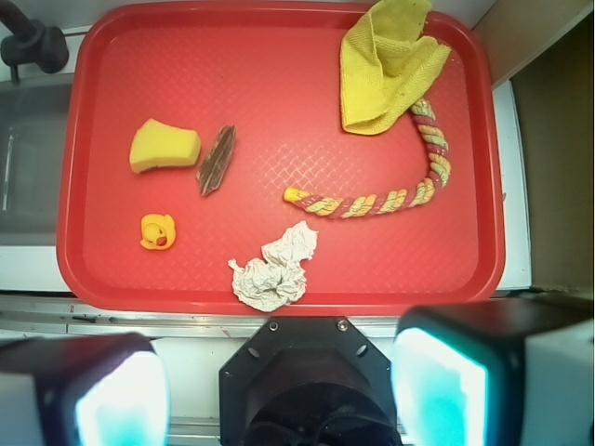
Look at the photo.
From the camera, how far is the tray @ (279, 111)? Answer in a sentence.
I'd say 296 mm.

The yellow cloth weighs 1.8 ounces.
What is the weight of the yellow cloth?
The yellow cloth weighs 1.8 ounces.

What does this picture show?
A gripper's view of a red tray holding a yellow cloth, a twisted rope, a yellow sponge-like block, a piece of wood, a small rubber duck and crumpled white paper.

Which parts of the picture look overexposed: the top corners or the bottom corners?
The bottom corners

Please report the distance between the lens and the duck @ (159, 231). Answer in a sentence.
Its depth is about 274 mm.

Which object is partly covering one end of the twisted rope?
The yellow cloth

